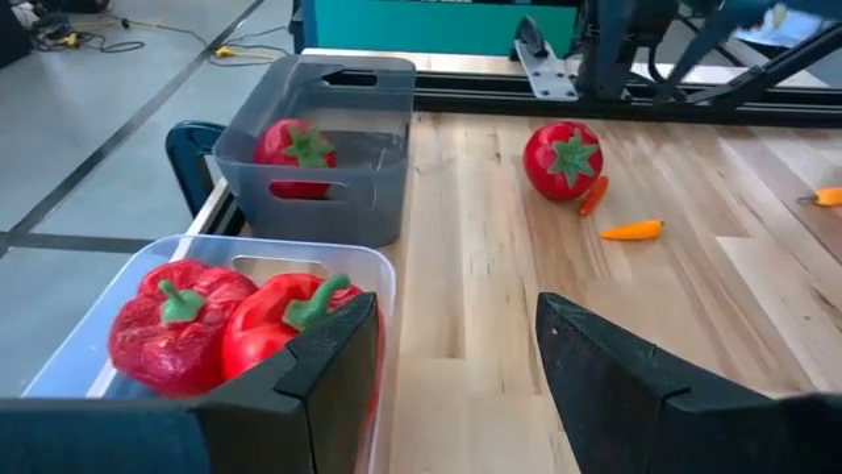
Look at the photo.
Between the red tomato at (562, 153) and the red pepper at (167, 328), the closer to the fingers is the red pepper.
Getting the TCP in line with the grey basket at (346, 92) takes 3.6 inches left and 1.9 inches up.
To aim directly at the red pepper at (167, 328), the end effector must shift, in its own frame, down.
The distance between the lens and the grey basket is 17.3 inches.
